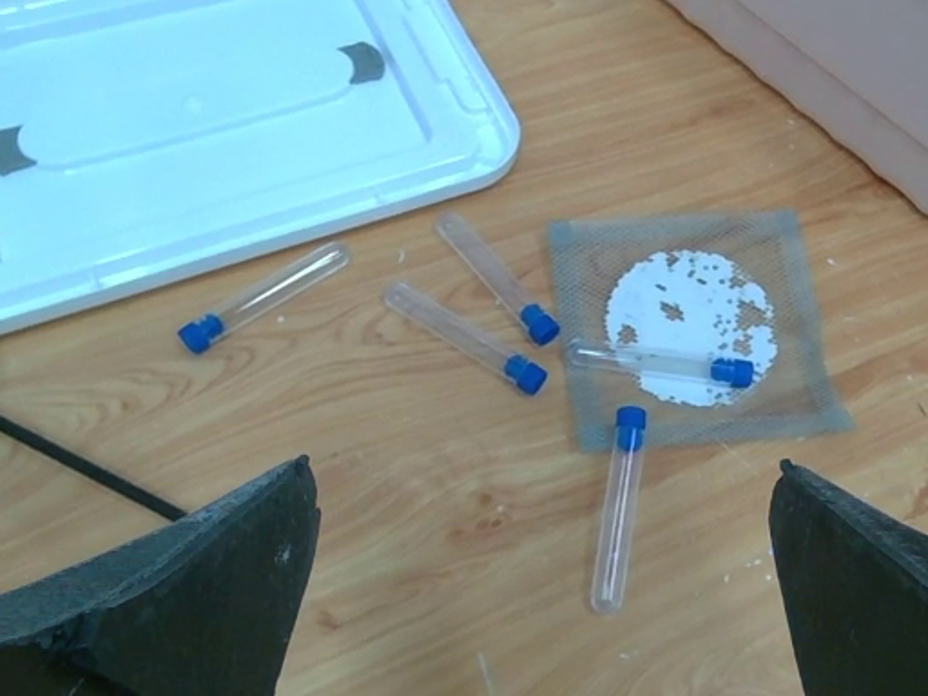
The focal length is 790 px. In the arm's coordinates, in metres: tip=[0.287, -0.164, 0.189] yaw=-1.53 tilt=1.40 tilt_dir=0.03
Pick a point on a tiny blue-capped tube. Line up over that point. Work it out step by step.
Tiny blue-capped tube: at (519, 303)
Going straight down, the gripper lands at: (507, 654)
Error right in the picture ≈ -0.001 m
Error up in the picture ≈ 0.158 m
Picture right, in the arm's axes = (cos(yaw), sin(yaw)) = (cos(-1.53), sin(-1.53)) = (0.041, -0.999)
Picture up, in the arm's axes = (-sin(yaw), cos(yaw)) = (0.999, 0.041)
Move = error right * picture right + error up * picture up = -0.001 * (0.041, -0.999) + 0.158 * (0.999, 0.041) = (0.158, 0.007) m
Target = tip + move = (0.287, -0.164) + (0.158, 0.007) = (0.445, -0.157) m
Length of the move = sqrt(0.158^2 + 0.007^2) = 0.158 m
Lined up before the move (within 0.02 m)? 0.158 >= 0.02, so no
